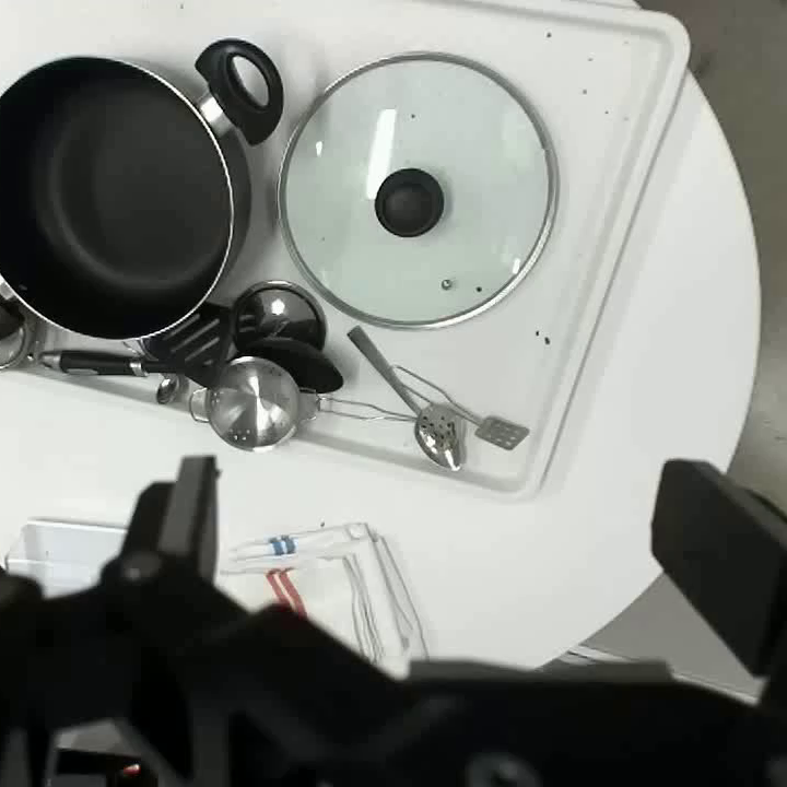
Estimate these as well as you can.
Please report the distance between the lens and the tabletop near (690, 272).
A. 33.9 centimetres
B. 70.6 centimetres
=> B. 70.6 centimetres
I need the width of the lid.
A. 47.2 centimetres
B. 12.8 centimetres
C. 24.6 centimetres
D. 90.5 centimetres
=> C. 24.6 centimetres
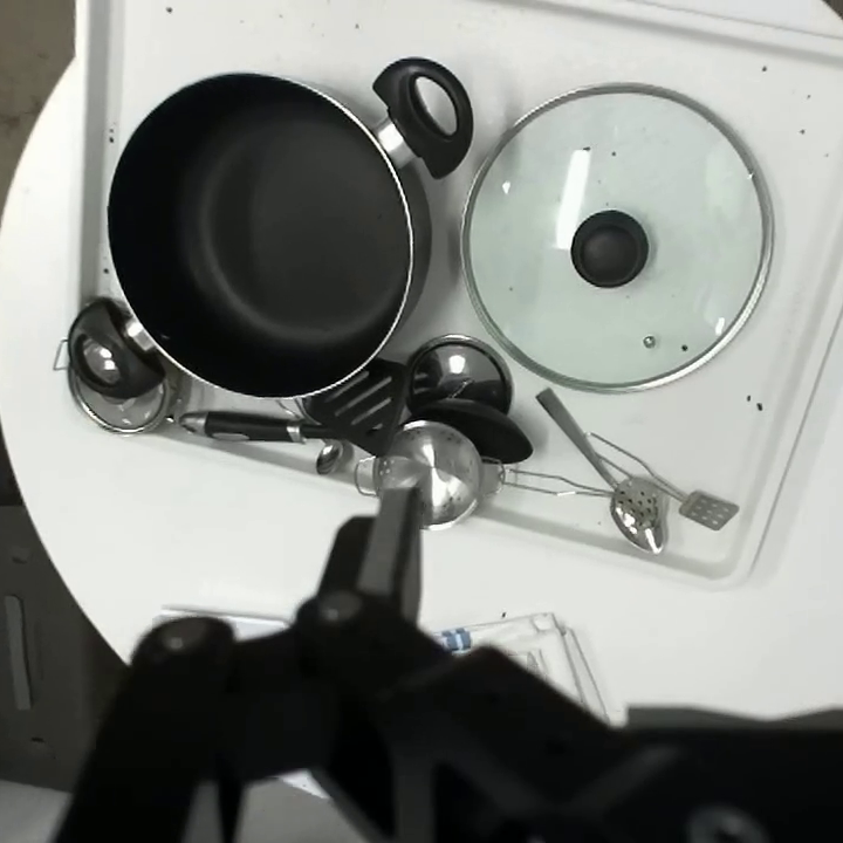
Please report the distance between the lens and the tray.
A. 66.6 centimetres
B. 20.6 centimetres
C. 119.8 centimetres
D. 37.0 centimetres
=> A. 66.6 centimetres
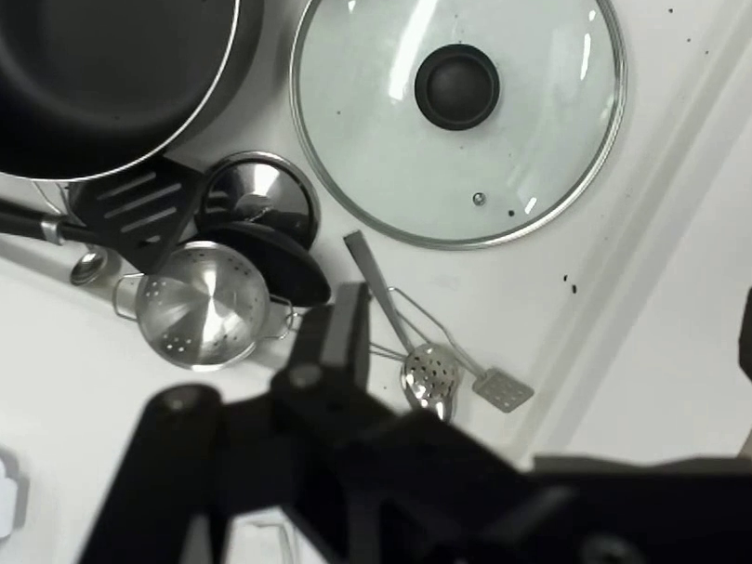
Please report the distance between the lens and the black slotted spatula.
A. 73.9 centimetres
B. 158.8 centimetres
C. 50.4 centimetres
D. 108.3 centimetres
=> C. 50.4 centimetres
